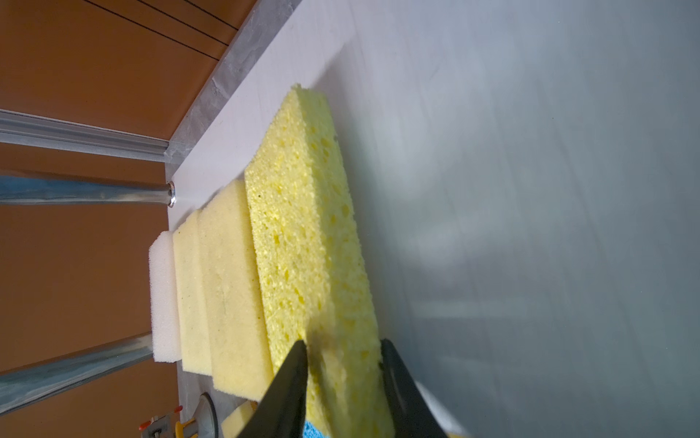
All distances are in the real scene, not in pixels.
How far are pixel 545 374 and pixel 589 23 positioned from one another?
3.40 inches

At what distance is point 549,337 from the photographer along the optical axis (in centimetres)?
6.7

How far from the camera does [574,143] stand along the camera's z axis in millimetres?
64

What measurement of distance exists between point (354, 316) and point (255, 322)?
7.2cm

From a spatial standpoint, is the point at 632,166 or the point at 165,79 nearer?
the point at 632,166

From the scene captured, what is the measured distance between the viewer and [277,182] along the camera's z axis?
109 millimetres

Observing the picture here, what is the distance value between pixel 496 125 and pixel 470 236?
33 millimetres

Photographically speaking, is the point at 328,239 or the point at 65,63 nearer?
the point at 328,239

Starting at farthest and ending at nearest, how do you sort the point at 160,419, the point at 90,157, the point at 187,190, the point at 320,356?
the point at 90,157 > the point at 160,419 > the point at 187,190 > the point at 320,356

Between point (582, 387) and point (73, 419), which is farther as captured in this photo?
point (73, 419)

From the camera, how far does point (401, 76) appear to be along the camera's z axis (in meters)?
0.097

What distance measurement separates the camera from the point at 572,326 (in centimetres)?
6.4

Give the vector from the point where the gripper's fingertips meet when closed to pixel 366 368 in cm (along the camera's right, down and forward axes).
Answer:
(0.9, -0.4, -1.7)

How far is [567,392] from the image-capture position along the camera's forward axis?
2.53 inches

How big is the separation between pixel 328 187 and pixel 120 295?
659mm

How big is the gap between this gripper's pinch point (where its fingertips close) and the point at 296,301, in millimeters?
24

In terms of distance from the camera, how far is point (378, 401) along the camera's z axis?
0.250ft

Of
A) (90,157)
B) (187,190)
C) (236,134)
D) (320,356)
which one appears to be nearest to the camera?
(320,356)

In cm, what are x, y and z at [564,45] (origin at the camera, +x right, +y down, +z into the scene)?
(5.9, -4.1, 6.5)

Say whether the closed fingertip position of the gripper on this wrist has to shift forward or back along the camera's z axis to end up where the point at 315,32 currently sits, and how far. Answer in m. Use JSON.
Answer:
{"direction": "forward", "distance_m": 0.036}

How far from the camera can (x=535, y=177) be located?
0.069m

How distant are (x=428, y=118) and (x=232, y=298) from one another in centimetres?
13.8

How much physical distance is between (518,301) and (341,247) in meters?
0.055

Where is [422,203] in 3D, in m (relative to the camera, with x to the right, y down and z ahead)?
(0.030, -0.003, 0.091)

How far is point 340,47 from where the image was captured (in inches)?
4.66

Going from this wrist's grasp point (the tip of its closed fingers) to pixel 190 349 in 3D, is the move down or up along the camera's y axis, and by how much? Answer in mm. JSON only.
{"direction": "down", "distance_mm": 54}

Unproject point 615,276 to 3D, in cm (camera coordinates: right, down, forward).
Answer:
(6.5, 1.4, 5.9)
